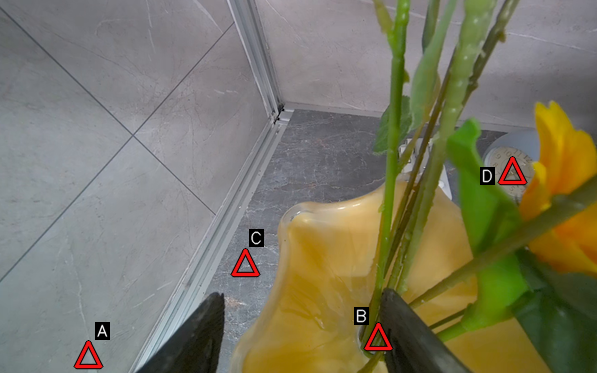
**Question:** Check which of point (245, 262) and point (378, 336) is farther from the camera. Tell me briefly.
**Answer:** As for point (245, 262) and point (378, 336), the farther away is point (245, 262).

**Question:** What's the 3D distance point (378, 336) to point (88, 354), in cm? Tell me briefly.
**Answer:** Point (88, 354) lies at a distance from point (378, 336) of about 36.8 cm.

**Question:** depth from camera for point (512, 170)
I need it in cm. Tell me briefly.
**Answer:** Measured from the camera, point (512, 170) is 28.5 cm away.

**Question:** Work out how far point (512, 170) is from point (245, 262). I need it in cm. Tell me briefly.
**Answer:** From point (512, 170) to point (245, 262) it is 38.4 cm.

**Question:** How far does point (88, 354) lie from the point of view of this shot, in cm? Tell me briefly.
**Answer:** Relative to the camera, point (88, 354) sits at a depth of 30.4 cm.

